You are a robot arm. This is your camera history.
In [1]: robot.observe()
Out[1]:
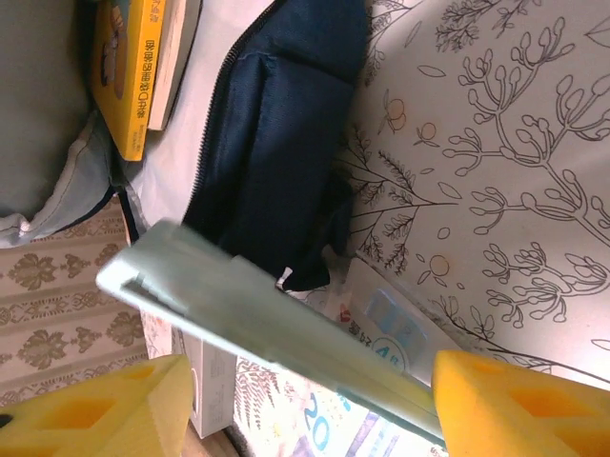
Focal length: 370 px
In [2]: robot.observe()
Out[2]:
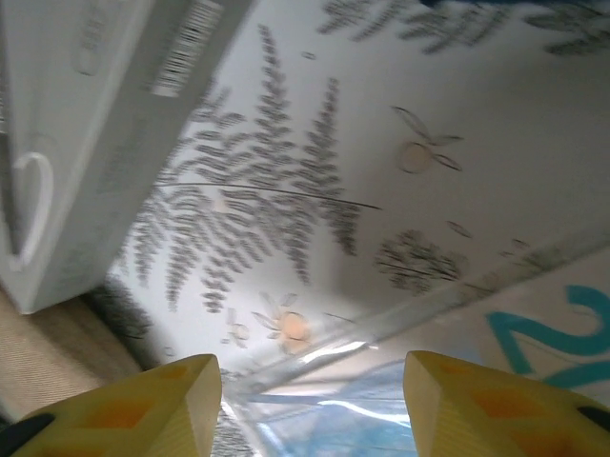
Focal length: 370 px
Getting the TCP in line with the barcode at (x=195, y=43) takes 1.3 inches left and 3.0 inches up.
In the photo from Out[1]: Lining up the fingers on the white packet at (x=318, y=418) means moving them 0.3 inches right and 5.4 inches down.
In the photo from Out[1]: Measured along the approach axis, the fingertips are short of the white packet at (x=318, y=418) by 3.6 inches.
